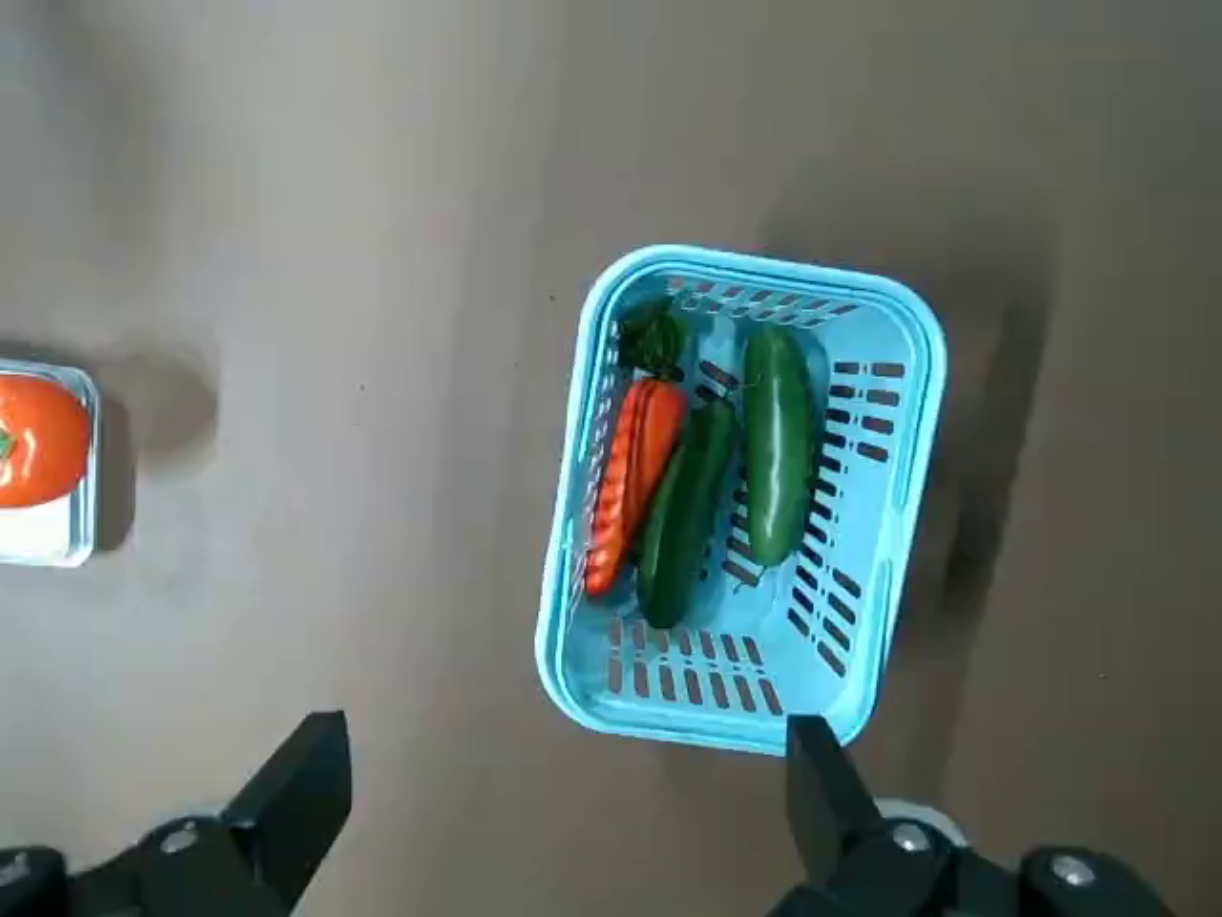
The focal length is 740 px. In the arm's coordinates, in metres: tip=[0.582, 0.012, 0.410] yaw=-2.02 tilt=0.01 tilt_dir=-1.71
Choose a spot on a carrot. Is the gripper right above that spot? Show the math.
Carrot: pixel (627, 478)
Where the gripper would land: (599, 481)
Offset right in the image ≈ 0.018 m
Offset up in the image ≈ 0.001 m
Image right, in the arm's axes = (cos(yaw), sin(yaw)) = (cos(-2.02), sin(-2.02)) = (-0.434, -0.901)
Image up, in the arm's axes = (-sin(yaw), cos(yaw)) = (0.901, -0.434)
Move = offset right × image right + offset up × image up = 0.018 × (-0.434, -0.901) + 0.001 × (0.901, -0.434) = (-0.007, -0.017) m
New position = tip + move = (0.582, 0.012) + (-0.007, -0.017) = (0.575, -0.005) m
Length of the move = √((-0.007)² + (-0.017)²) = 0.018 m
Lined up (within 0.02 m)? 0.018 < 0.02, so yes
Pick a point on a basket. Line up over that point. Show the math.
Basket: pixel (741, 493)
Where the gripper would land: (599, 481)
Offset right in the image ≈ 0.106 m
Offset up in the image ≈ -0.017 m
Image right, in the arm's axes = (cos(yaw), sin(yaw)) = (cos(-2.02), sin(-2.02)) = (-0.434, -0.901)
Image up, in the arm's axes = (-sin(yaw), cos(yaw)) = (0.901, -0.434)
Move = offset right × image right + offset up × image up = 0.106 × (-0.434, -0.901) + (-0.017) × (0.901, -0.434) = (-0.061, -0.088) m
New position = tip + move = (0.582, 0.012) + (-0.061, -0.088) = (0.521, -0.076) m
Length of the move = √((-0.061)² + (-0.088)²) = 0.107 m
Lined up before the move (within 0.02 m)? 0.107 ≥ 0.02, so no
